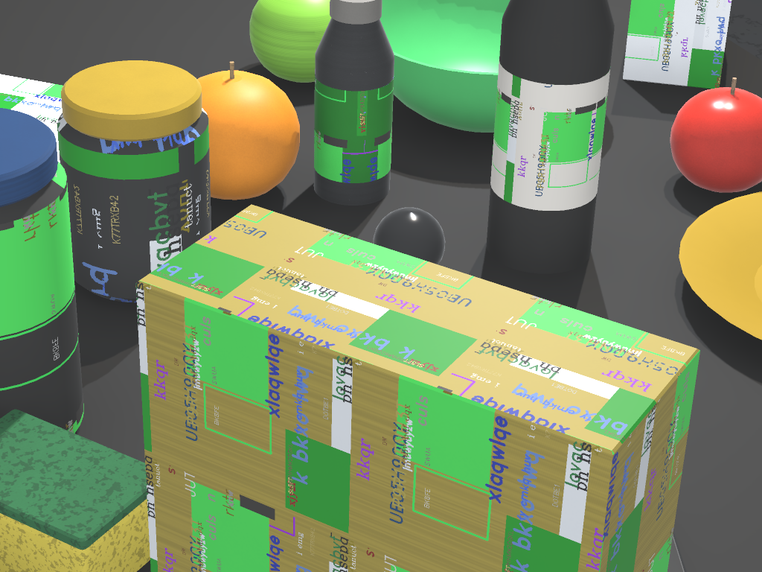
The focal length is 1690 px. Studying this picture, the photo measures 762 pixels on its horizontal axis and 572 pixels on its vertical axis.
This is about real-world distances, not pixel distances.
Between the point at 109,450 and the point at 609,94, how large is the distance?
21.62 inches

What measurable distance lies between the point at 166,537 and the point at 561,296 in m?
0.39

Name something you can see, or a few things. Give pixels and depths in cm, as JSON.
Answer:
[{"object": "ball", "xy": [411, 234], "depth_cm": 91.5}, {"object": "bottle", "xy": [353, 106], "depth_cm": 97.9}]

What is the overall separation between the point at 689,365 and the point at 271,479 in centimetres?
13.9

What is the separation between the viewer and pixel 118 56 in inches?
46.96

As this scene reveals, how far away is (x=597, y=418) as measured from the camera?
484mm

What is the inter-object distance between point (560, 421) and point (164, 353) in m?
0.14

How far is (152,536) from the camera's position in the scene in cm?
59.4

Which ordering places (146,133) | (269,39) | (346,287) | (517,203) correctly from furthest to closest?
(269,39), (517,203), (146,133), (346,287)

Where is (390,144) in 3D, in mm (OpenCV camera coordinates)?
(6, -85, 1011)

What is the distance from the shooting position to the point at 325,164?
39.58 inches

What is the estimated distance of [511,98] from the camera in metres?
0.91

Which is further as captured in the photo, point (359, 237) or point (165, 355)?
point (359, 237)

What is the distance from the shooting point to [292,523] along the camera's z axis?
55.2 centimetres

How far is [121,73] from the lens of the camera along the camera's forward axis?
0.90 meters

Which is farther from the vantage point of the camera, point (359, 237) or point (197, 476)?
point (359, 237)

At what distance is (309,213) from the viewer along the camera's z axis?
39.48 inches

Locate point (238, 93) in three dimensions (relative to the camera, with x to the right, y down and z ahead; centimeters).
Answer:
(-8.2, -11.1, 97.5)
